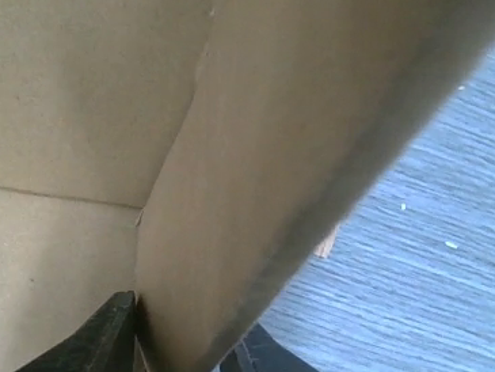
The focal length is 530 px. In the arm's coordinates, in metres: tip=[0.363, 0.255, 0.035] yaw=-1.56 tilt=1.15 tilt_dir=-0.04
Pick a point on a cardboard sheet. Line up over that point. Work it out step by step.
Cardboard sheet: pixel (350, 23)
Where the gripper would land: (175, 310)
Error right in the picture ~ 0.007 m
Error up in the picture ~ 0.014 m
Picture right, in the arm's axes = (cos(yaw), sin(yaw)) = (cos(-1.56), sin(-1.56)) = (0.011, -1.000)
Picture up, in the arm's axes = (-sin(yaw), cos(yaw)) = (1.000, 0.011)
Move = error right * picture right + error up * picture up = 0.007 * (0.011, -1.000) + 0.014 * (1.000, 0.011) = (0.014, -0.007) m
Goal = tip + move = (0.363, 0.255) + (0.014, -0.007) = (0.377, 0.248) m
Length of the move = sqrt(0.014**2 + (-0.007)**2) = 0.016 m
Lined up before the move (within 0.02 m)? 0.016 < 0.02, so yes
